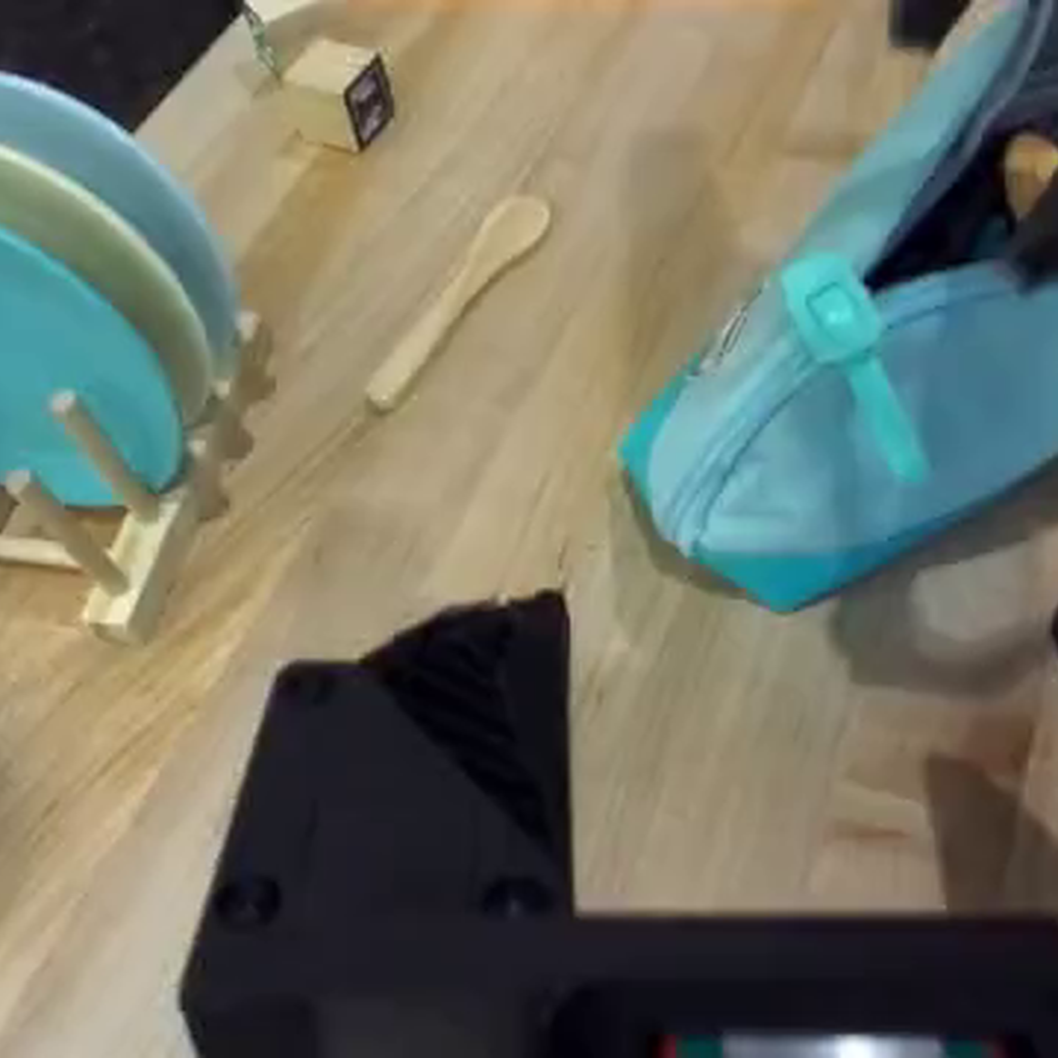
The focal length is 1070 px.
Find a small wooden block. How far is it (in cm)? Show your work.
Pixel: (336, 86)
Edges: (282, 82), (391, 107)
Apparent size = sqrt((391 - 282)^2 + (107 - 82)^2) = 112 px
Physical size: about 4.4 cm
Depth = focal length * physical size / apparent size = 1070 * 4.4 / 112 = 42.0 cm
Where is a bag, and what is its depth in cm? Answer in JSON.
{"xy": [865, 409], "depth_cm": 25.5}
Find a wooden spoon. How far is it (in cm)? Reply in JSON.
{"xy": [512, 230], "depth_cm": 41.1}
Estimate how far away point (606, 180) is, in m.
0.427
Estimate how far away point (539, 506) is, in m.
0.348
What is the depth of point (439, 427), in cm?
36.9
